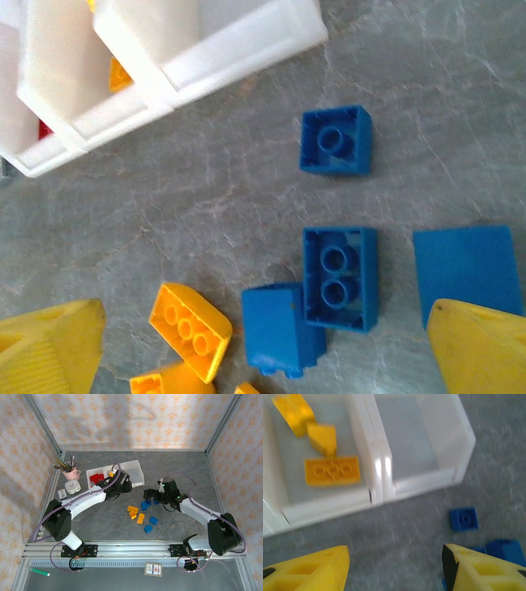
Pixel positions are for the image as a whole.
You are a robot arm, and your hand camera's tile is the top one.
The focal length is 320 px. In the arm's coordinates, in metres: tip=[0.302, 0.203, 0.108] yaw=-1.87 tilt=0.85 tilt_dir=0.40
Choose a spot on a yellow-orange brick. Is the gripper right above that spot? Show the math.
Yellow-orange brick: at (189, 328)
Going straight down, the gripper lands at: (355, 288)
Offset right in the image ≈ -0.116 m
Offset up in the image ≈ -0.035 m
Image right, in the arm's axes = (cos(yaw), sin(yaw)) = (cos(-1.87), sin(-1.87)) = (-0.295, -0.956)
Image up, in the arm's axes = (-sin(yaw), cos(yaw)) = (0.956, -0.295)
Move = offset right × image right + offset up × image up = -0.116 × (-0.295, -0.956) + (-0.035) × (0.956, -0.295) = (0.001, 0.121) m
New position = tip + move = (0.302, 0.203) + (0.001, 0.121) = (0.303, 0.324) m
Distance to move = √(0.001² + 0.121²) = 0.121 m
Lined up (within 0.02 m)? 0.121 ≥ 0.02, so no
